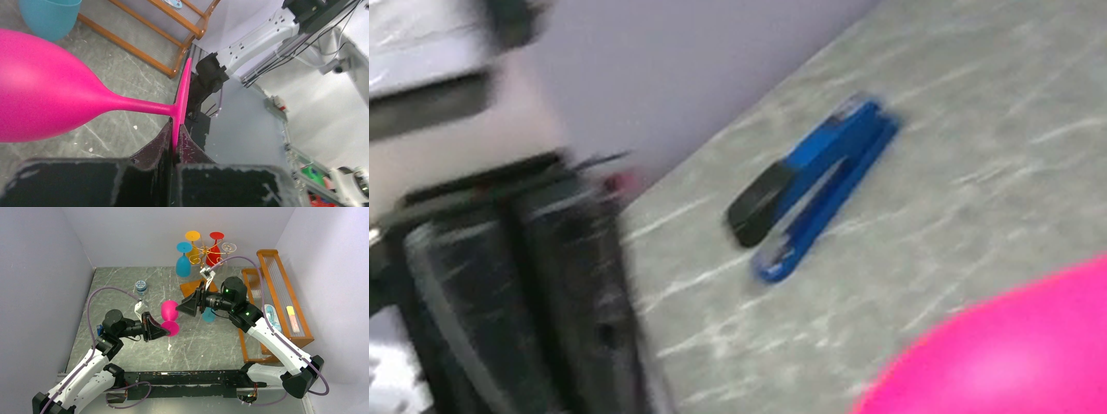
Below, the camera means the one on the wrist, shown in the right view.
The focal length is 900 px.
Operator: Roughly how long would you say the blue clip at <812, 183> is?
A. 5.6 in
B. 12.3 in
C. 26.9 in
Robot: A
